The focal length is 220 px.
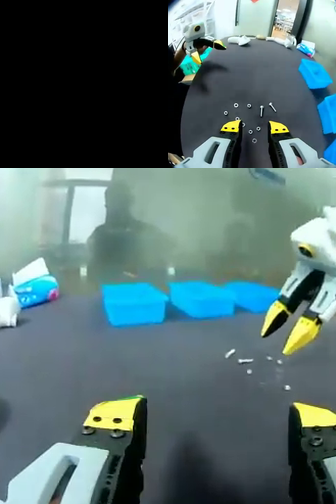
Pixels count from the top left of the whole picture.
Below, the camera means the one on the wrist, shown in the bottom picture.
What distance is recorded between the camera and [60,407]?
20.2 cm

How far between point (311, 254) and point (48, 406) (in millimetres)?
351

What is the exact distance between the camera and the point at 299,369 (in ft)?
0.882

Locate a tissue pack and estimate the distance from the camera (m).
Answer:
(36, 291), 0.486 m

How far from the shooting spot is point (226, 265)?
2.493 feet

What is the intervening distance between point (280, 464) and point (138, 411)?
0.127 m

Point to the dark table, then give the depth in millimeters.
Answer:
[92,360], 295 millimeters

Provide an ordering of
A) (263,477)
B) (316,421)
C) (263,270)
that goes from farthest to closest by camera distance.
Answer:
(263,270)
(263,477)
(316,421)

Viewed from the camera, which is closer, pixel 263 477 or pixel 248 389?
pixel 263 477

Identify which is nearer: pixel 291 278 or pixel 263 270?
pixel 291 278

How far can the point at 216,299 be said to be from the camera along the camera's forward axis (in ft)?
1.523

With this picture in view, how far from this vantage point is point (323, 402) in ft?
0.646

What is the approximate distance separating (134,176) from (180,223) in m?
0.224

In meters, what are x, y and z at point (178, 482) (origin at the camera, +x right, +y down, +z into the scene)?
(0.000, 0.108, 0.135)

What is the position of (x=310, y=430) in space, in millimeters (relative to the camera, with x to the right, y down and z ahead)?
(56, 42, 70)

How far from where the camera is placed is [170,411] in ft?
0.684

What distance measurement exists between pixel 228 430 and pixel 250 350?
182 mm

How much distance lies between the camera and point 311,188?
72.2 cm

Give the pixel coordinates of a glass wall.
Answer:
(194, 197)

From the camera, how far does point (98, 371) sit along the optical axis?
0.270m
